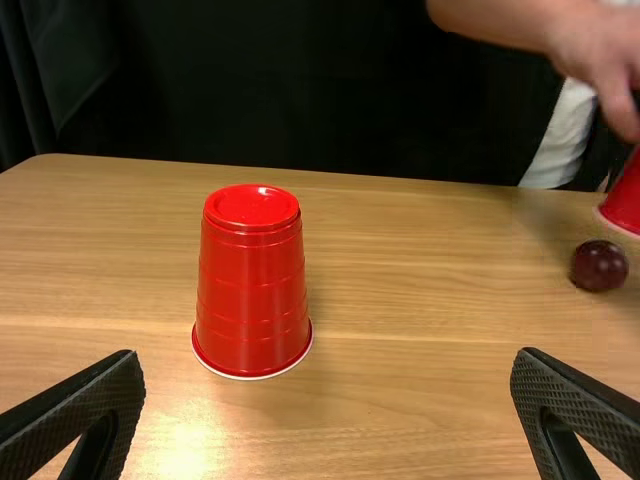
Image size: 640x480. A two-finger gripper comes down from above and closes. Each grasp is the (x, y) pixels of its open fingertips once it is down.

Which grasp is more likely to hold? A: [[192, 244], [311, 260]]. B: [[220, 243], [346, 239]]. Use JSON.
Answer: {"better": "A", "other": "finger_hits_object"}

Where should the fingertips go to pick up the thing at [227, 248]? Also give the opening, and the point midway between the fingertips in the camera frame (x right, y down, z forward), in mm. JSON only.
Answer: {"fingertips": [[183, 251], [319, 250]], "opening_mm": 89, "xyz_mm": [-47, 9, 261]}

